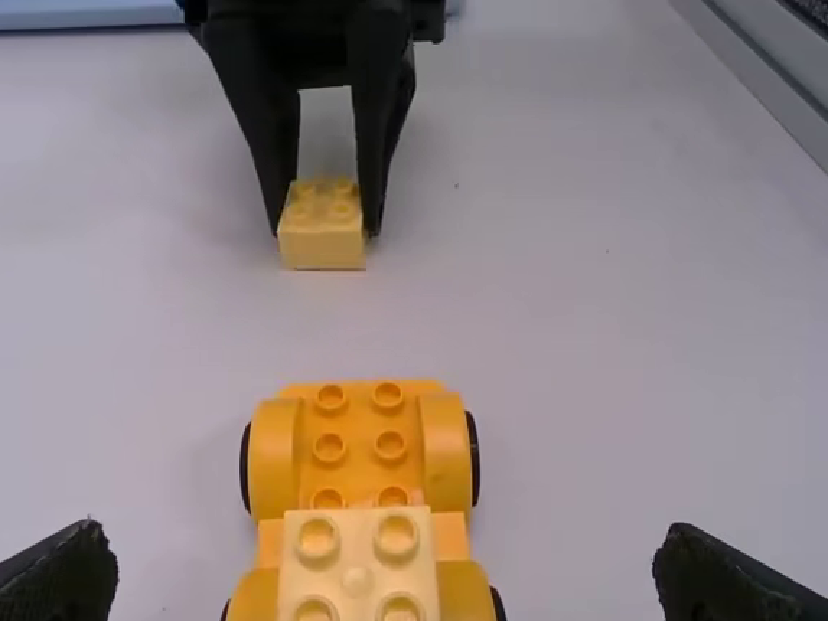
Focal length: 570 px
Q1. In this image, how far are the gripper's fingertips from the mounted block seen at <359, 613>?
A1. 21 mm

